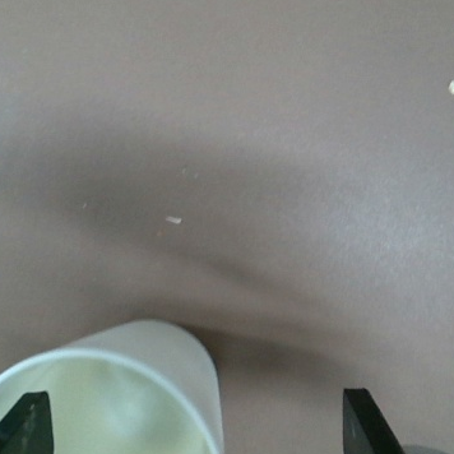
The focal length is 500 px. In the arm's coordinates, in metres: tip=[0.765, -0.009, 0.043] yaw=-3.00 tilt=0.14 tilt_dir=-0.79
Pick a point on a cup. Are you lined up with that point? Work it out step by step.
Cup: pixel (131, 388)
Going straight down, the gripper lands at: (197, 397)
Gap right in the image ≈ -0.034 m
Gap up in the image ≈ -0.013 m
Image right, in the arm's axes = (cos(yaw), sin(yaw)) = (cos(-3.00), sin(-3.00)) = (-0.990, -0.141)
Image up, in the arm's axes = (-sin(yaw), cos(yaw)) = (0.141, -0.990)
Move = gap right × image right + gap up × image up = -0.034 × (-0.990, -0.141) + (-0.013) × (0.141, -0.990) = (0.032, 0.018) m
Goal = tip + move = (0.765, -0.009) + (0.032, 0.018) = (0.797, 0.009) m
Length of the move = √(0.032² + 0.018²) = 0.037 m
Lined up (within 0.02 m)? 0.037 ≥ 0.02, so no
